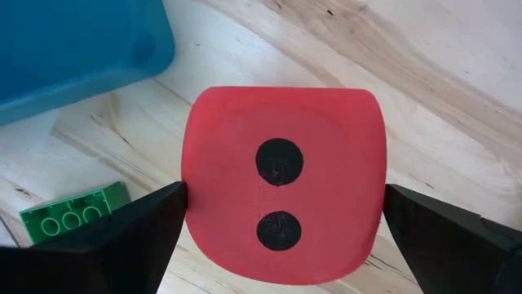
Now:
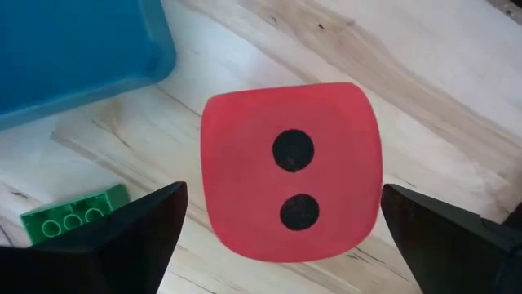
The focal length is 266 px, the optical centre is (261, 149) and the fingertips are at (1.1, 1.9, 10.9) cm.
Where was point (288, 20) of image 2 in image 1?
[294, 6]
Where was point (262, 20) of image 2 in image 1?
[266, 8]
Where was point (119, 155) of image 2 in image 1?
[119, 152]
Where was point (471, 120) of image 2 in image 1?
[500, 115]
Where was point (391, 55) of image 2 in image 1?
[408, 43]
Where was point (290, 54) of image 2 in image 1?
[296, 43]
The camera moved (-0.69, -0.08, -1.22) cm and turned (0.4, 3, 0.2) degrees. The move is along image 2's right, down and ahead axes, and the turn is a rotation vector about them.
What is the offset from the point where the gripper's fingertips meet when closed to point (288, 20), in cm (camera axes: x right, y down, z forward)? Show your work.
Match in image 1: (294, 6)
Lens distortion: small
Corrected for the turn = (294, 6) rotated by (-0.4, -3, -0.2) degrees = (279, 9)
Parallax in y = 9 - 20 = -11 px
Pixels from centre = 9 - 149 = -140 px
Depth = (focal length · move down - pixels from centre · move ahead) / parallax = (266 · (-0.08) - (-140) · (-1.22)) / (-11) = (-21.28 - 170.8) / (-11) = -192.08 / (-11) = 17.5 cm
Right of the camera = (x - centre x) · depth / focal length = (288 - 261) · 17.5 / 266 = 1.8 cm
Down from the camera = (y - centre y) · depth / focal length = (20 - 149) · 17.5 / 266 = -8.5 cm
From the fingertips = (right, down, depth) - fingertips = (1.8, -8.5, 17.5) - (1.1, 1.9, 10.9) = (0.7, -10.4, 6.6) cm
Is that point where the fingertips would close? no
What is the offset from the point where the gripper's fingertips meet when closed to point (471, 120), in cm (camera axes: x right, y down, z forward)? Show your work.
Match in image 1: (500, 115)
Lens distortion: small
Corrected for the turn = (500, 115) rotated by (-0.4, -3, -0.2) degrees = (476, 118)
Parallax in x = 476 - 471 = 5 px, too small to triangulate
Depth ≈ 18.8 cm
Right of the camera ≈ 15.1 cm
Down from the camera ≈ -2.1 cm
From the fingertips = (right, down, depth) - fingertips = (15.1, -2.1, 18.8) - (1.1, 1.9, 10.9) = (14.0, -4.0, 7.9) cm
Is that point where the fingertips would close? no
